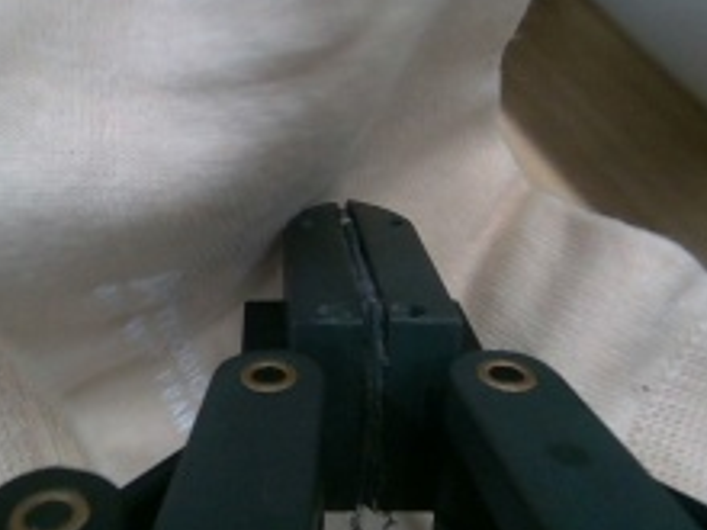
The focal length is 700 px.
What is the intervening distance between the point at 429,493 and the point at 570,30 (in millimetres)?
105

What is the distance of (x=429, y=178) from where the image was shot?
11.8cm

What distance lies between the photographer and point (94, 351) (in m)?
0.099

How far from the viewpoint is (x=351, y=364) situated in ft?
0.244

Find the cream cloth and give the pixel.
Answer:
(197, 78)

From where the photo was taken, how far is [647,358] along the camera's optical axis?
3.98 inches

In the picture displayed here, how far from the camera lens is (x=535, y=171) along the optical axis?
0.401ft

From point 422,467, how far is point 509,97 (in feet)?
0.278

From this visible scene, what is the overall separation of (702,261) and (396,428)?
0.242 feet

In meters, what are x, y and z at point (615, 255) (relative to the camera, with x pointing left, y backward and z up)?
(-0.038, -0.108, 0.002)

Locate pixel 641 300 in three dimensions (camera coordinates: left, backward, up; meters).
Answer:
(-0.040, -0.104, -0.005)

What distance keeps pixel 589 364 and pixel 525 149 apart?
0.042 metres

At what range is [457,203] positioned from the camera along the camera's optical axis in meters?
0.117

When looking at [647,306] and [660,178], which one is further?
[660,178]

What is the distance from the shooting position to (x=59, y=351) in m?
0.097

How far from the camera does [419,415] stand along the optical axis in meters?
0.076
